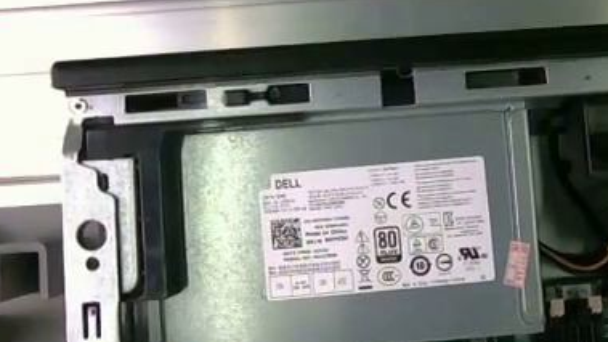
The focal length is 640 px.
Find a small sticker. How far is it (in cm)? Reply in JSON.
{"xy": [518, 256], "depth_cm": 21.6}
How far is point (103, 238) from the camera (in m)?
0.201
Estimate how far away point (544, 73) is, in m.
0.210
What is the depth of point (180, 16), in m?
0.379
